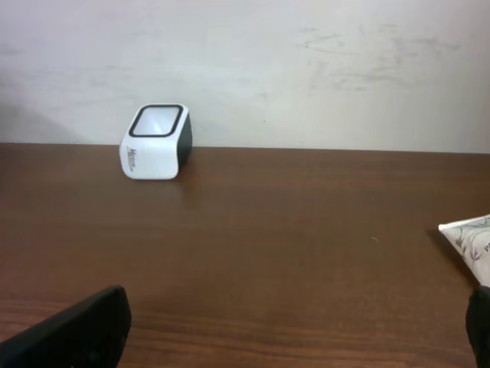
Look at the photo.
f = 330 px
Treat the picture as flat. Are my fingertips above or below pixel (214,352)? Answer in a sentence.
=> In the picture, the fingertips are above pixel (214,352).
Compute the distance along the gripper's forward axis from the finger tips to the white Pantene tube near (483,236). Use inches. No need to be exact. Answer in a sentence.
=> The gripper's remaining advance to be level with the white Pantene tube near (483,236) is 8 in.
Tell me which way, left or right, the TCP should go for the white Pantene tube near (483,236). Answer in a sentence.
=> Compared with the jaws, the white Pantene tube near (483,236) is off to the right.
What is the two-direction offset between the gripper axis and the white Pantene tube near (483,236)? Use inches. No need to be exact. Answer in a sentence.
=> In gripper coordinates, pointing the fingers straight at the white Pantene tube near (483,236) calls for a shift of 8 in to the right and 5 in down.
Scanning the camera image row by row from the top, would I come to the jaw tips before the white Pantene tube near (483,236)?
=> No.
